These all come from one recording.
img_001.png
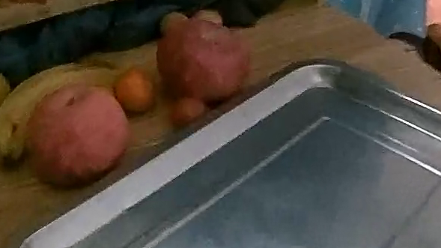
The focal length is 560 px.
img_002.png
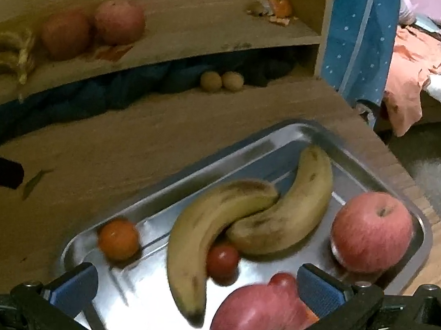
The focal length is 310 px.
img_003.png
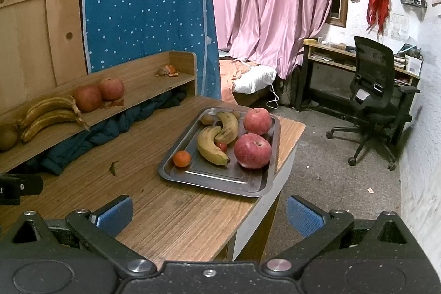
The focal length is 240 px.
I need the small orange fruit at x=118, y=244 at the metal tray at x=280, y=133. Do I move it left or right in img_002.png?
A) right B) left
A
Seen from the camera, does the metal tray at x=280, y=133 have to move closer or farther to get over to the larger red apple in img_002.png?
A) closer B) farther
A
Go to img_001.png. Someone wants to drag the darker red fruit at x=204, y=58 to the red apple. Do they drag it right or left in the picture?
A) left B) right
A
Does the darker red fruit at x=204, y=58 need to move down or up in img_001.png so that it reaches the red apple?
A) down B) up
A
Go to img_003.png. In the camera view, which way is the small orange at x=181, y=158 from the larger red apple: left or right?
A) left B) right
A
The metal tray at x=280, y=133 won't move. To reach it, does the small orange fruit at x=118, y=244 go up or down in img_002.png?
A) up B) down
A
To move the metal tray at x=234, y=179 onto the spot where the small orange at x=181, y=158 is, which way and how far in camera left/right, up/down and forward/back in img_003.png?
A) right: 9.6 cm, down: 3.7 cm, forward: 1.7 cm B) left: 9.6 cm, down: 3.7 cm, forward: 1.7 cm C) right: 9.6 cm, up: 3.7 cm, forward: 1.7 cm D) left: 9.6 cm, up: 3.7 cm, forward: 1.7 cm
D
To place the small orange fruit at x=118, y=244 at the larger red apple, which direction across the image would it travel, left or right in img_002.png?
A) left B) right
B
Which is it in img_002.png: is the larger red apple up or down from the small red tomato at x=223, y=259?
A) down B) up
A
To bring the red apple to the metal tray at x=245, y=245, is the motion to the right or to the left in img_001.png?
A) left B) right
B
